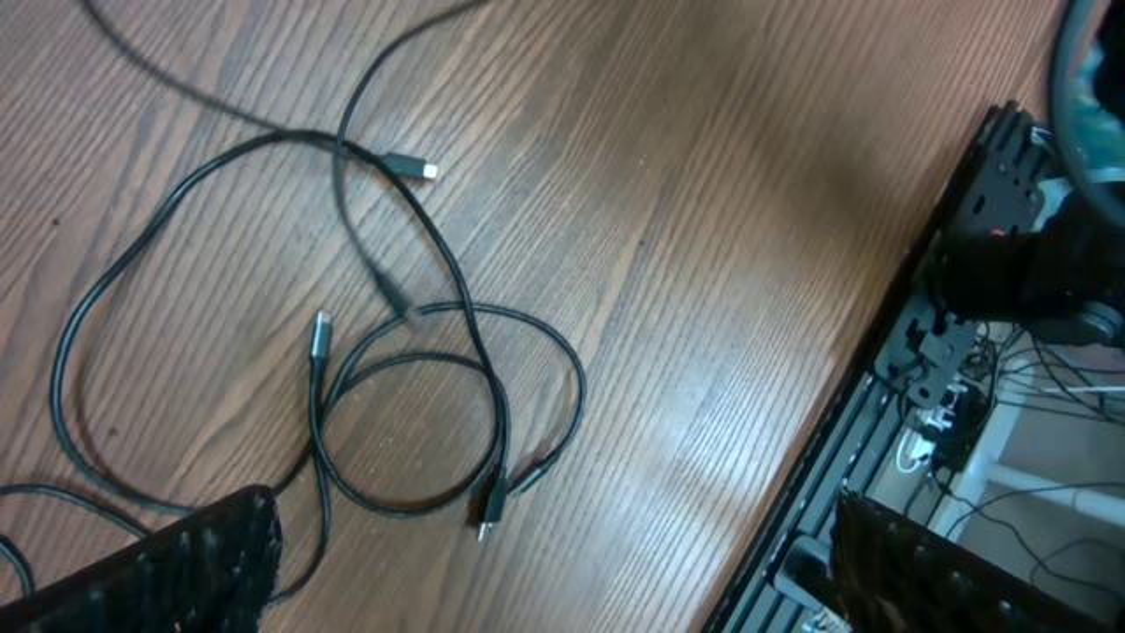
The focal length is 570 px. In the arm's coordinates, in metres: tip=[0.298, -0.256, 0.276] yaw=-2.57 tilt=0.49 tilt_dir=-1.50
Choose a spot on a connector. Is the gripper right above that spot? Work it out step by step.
Connector: at (494, 498)
Where the gripper would land: (454, 356)
Gap right in the image: about 0.026 m
Gap up in the image: about -0.093 m
Image right, in the arm's axes = (cos(yaw), sin(yaw)) = (cos(-2.57), sin(-2.57)) = (-0.841, -0.541)
Image up, in the arm's axes = (-sin(yaw), cos(yaw)) = (0.541, -0.841)
Move = gap right * image right + gap up * image up = 0.026 * (-0.841, -0.541) + (-0.093) * (0.541, -0.841) = (-0.072, 0.064) m
Goal = tip + move = (0.298, -0.256) + (-0.072, 0.064) = (0.226, -0.192) m
Length of the move = sqrt((-0.072)^2 + 0.064^2) = 0.096 m
Lined up (within 0.02 m)? 0.096 >= 0.02, so no
